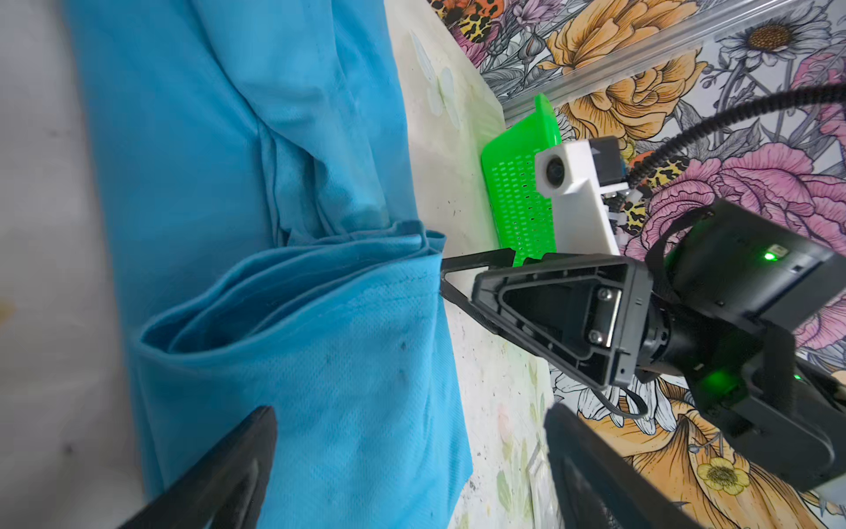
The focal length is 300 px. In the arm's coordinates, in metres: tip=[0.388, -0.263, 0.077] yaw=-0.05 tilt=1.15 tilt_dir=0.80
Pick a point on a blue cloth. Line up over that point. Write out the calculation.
Blue cloth: pixel (277, 256)
Spot straight below the gripper: (338, 412)
Offset right in the image ≈ -0.029 m
Offset up in the image ≈ 0.052 m
Image right, in the arm's axes = (cos(yaw), sin(yaw)) = (cos(-0.05), sin(-0.05)) = (0.999, -0.050)
Image up, in the arm's axes = (-sin(yaw), cos(yaw)) = (0.050, 0.999)
Move = offset right · image right + offset up · image up = -0.029 · (0.999, -0.050) + 0.052 · (0.050, 0.999) = (-0.026, 0.053) m
New position = tip + move = (0.388, -0.263) + (-0.026, 0.053) = (0.362, -0.210) m
Distance to move = √((-0.026)² + 0.053²) = 0.059 m
Lined up before moving (within 0.02 m)? 0.059 ≥ 0.02, so no
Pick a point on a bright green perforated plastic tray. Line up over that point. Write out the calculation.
Bright green perforated plastic tray: pixel (521, 208)
Spot straight below the gripper: (338, 412)
Offset right in the image ≈ 0.306 m
Offset up in the image ≈ 0.195 m
Image right, in the arm's axes = (cos(yaw), sin(yaw)) = (cos(-0.05), sin(-0.05)) = (0.999, -0.050)
Image up, in the arm's axes = (-sin(yaw), cos(yaw)) = (0.050, 0.999)
Move = offset right · image right + offset up · image up = 0.306 · (0.999, -0.050) + 0.195 · (0.050, 0.999) = (0.315, 0.180) m
New position = tip + move = (0.388, -0.263) + (0.315, 0.180) = (0.703, -0.083) m
Distance to move = √(0.315² + 0.180²) = 0.363 m
Lined up before moving (within 0.02 m)? 0.363 ≥ 0.02, so no
